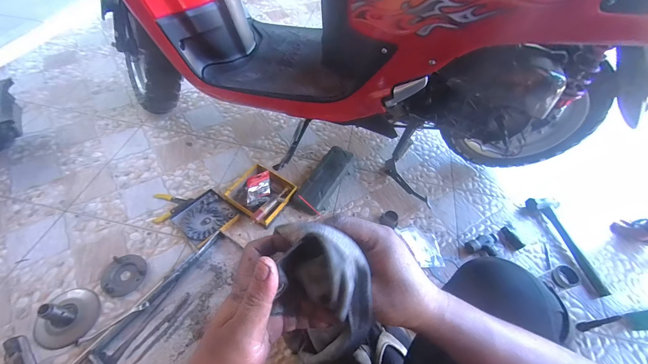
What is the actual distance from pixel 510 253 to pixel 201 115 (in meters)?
1.23

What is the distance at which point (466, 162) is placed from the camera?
3.729 feet

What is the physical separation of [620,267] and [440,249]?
1.968 ft

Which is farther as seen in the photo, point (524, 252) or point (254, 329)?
point (524, 252)

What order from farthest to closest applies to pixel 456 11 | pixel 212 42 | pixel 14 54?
pixel 14 54, pixel 212 42, pixel 456 11

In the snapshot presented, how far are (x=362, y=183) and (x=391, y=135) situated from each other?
259 mm

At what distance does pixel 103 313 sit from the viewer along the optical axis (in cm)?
70.8

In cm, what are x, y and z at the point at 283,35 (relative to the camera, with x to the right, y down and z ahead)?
(-14.5, -52.4, 101.1)

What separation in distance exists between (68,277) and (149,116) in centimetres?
64.1

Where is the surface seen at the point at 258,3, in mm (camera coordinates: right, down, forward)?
(-428, -1178, 1864)

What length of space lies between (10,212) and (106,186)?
0.25 meters

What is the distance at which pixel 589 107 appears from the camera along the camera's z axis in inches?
31.36

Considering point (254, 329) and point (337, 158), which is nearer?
point (254, 329)

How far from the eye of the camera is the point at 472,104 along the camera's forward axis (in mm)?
822

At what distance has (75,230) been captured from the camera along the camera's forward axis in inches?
32.74

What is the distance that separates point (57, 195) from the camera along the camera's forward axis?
0.90 m

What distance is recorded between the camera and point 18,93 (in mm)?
1150

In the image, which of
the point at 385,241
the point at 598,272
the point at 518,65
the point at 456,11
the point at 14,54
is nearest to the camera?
the point at 385,241

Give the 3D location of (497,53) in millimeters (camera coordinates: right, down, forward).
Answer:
(402, -299, 655)

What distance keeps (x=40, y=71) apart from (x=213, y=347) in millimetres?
1685

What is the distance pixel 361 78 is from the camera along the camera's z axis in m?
0.71

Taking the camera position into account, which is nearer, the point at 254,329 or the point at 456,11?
the point at 254,329

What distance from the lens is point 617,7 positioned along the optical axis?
0.77m
